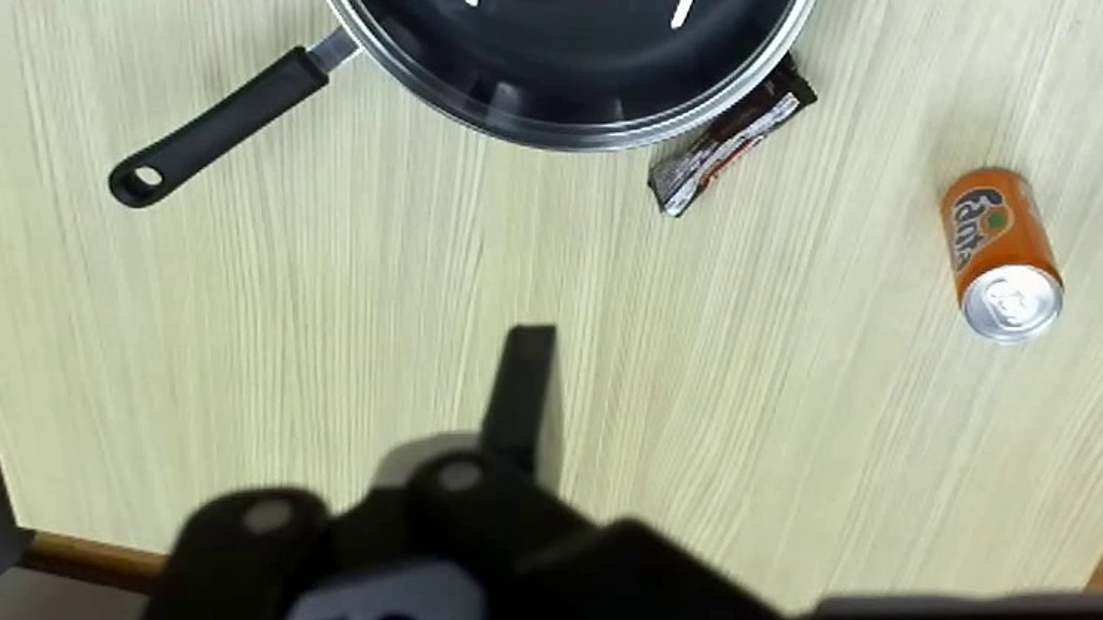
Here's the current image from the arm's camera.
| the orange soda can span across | 0.054m. |
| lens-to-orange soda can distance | 0.619m. |
